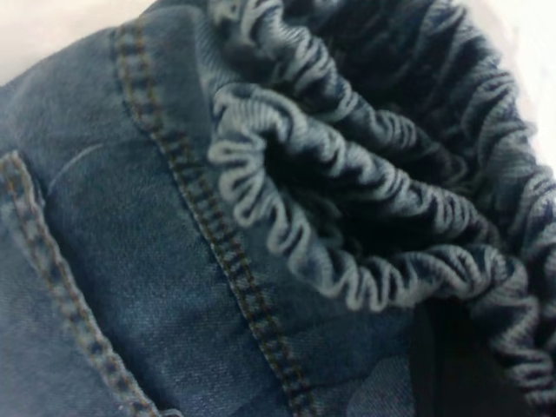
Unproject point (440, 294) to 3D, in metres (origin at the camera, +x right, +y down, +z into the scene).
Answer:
(0.032, 0.017, 0.111)

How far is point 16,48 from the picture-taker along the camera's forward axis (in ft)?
0.93

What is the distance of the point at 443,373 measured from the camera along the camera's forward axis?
0.302ft

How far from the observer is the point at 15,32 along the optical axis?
11.27 inches

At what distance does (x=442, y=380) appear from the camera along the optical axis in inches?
3.55

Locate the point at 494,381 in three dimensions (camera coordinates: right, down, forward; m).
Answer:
(0.035, 0.028, 0.090)

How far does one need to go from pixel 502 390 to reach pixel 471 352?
12mm

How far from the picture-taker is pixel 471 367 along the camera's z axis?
94mm

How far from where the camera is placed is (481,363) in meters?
0.10

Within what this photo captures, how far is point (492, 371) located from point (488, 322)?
0.068 feet

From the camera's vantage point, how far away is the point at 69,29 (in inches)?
11.80

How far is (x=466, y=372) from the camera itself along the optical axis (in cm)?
9.2
